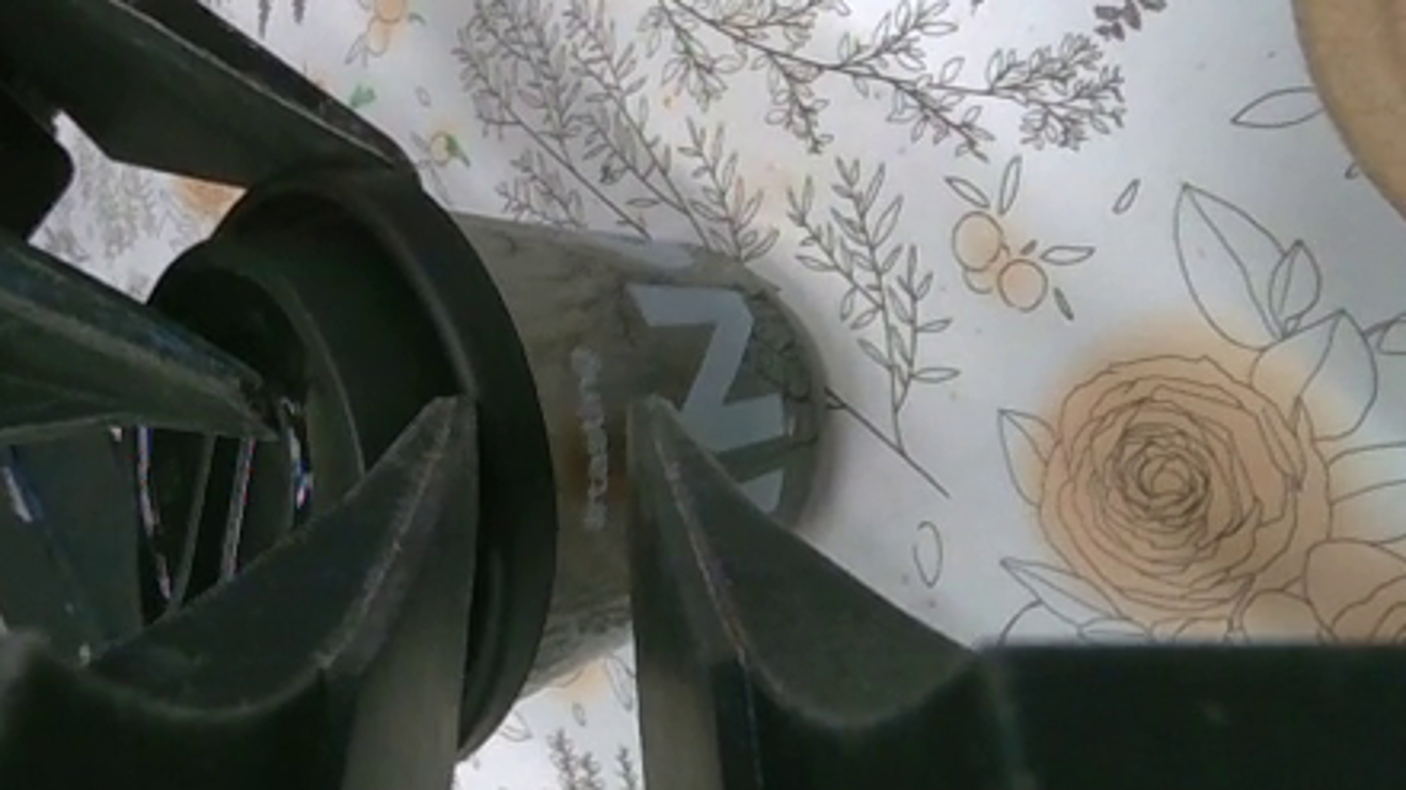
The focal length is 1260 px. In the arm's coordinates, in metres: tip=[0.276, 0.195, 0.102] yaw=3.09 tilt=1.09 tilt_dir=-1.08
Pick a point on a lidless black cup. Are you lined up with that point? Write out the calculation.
Lidless black cup: at (375, 305)
Spot straight below the gripper: (567, 423)
Error right in the image ≈ -0.022 m
Error up in the image ≈ 0.014 m
Image right, in the arm's axes = (cos(yaw), sin(yaw)) = (cos(3.09), sin(3.09)) = (-0.999, 0.052)
Image up, in the arm's axes = (-sin(yaw), cos(yaw)) = (-0.052, -0.999)
Move = error right * image right + error up * image up = -0.022 * (-0.999, 0.052) + 0.014 * (-0.052, -0.999) = (0.021, -0.015) m
Target = tip + move = (0.276, 0.195) + (0.021, -0.015) = (0.297, 0.180) m
Distance to move = sqrt(0.021^2 + (-0.015)^2) = 0.026 m
Lined up (within 0.02 m)? 0.026 >= 0.02, so no
